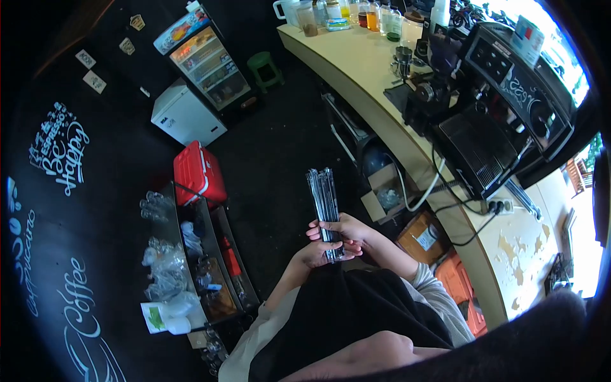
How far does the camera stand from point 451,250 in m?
0.92

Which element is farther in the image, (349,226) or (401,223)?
(401,223)

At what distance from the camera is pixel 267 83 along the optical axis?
6.948ft

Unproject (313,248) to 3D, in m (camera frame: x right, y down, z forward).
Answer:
(0.009, 0.121, 0.452)

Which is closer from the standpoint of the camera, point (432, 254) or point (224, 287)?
point (432, 254)

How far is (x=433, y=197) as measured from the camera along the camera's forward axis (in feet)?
2.13

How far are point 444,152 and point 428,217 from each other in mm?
673

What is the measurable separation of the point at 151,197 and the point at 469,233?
5.627 feet

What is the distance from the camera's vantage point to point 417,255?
3.369 ft

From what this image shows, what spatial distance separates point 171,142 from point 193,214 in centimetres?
152.2

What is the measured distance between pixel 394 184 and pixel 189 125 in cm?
210.2

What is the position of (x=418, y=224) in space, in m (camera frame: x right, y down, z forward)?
(0.673, 0.170, 1.066)

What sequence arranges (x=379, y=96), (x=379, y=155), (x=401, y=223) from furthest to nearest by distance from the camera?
(x=401, y=223) > (x=379, y=155) > (x=379, y=96)

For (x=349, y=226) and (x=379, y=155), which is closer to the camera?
(x=349, y=226)

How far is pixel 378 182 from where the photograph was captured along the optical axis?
3.771ft

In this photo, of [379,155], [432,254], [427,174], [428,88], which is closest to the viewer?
[428,88]

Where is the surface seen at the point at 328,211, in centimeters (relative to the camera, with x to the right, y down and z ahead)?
(4.4, 3.4, 46.4)

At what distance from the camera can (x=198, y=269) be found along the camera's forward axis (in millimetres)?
1131

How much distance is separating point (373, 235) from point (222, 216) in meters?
1.60

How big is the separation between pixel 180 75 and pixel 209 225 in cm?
155.2

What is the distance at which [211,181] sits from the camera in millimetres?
1584

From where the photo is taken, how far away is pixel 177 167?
1600 millimetres

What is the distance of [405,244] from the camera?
1.08 metres
